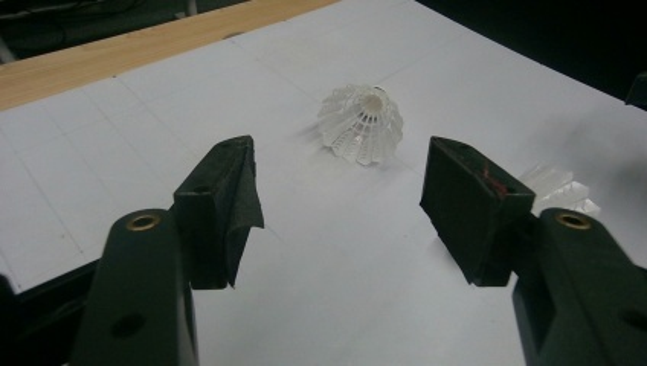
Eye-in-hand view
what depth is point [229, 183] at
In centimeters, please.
8.5 cm.

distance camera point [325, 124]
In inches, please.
10.2 in.

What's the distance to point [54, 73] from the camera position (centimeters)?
31.0 cm.

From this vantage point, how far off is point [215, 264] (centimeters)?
8.0 cm.

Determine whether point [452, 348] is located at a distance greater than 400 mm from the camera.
No.

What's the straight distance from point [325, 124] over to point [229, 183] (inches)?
7.2 in.

